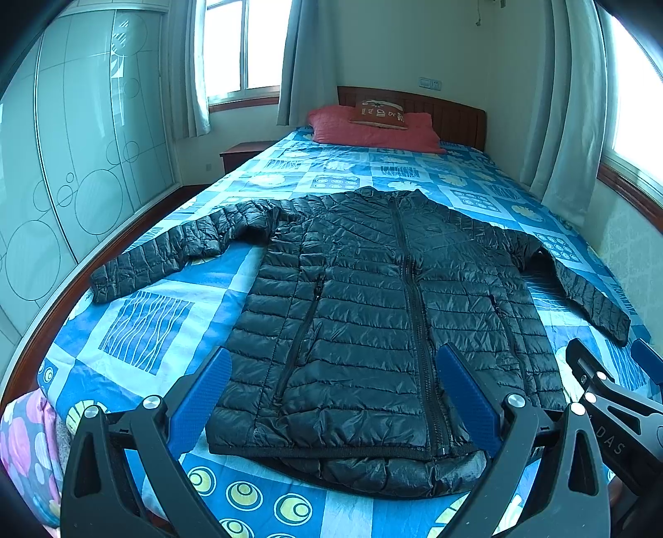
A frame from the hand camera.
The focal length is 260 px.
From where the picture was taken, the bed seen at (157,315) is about fourteen inches away.
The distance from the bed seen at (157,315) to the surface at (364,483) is fifteen inches.
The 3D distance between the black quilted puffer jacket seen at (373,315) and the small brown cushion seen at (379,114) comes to fifty-eight inches.
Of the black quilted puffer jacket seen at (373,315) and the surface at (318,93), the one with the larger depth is the surface at (318,93).
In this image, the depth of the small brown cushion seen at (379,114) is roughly fifty-two inches.
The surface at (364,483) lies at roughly six inches from the camera.
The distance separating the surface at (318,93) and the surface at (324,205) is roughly sixty inches.
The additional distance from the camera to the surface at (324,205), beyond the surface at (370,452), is sixteen inches.
